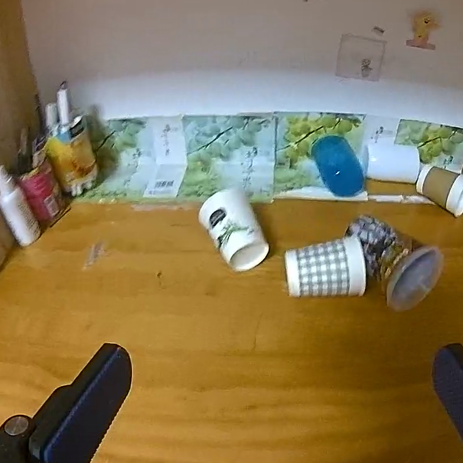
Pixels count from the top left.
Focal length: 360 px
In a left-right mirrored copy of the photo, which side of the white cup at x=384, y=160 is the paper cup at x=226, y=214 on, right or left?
right
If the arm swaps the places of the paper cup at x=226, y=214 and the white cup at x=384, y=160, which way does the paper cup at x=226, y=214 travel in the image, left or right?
right
